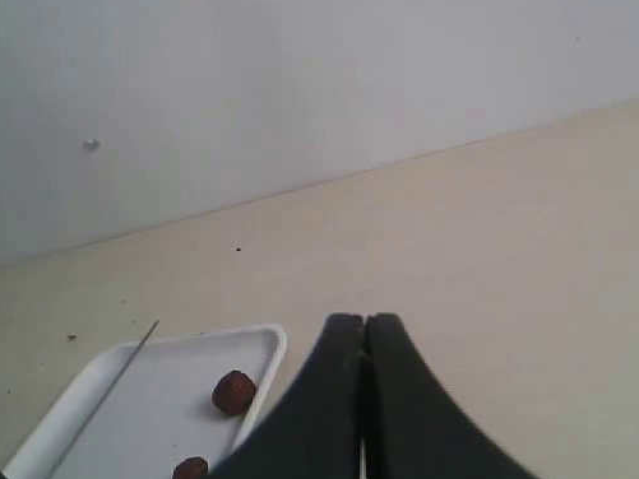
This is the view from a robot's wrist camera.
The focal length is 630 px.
1. Horizontal and vertical move so the jaws point at the tray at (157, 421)? Answer in a sentence.
Move 14.0 cm to the left and 23.9 cm down to align with the tray.
2. What forward advance puts the fingertips level with the tray? Tell me briefly.
Close to 26.1 cm.
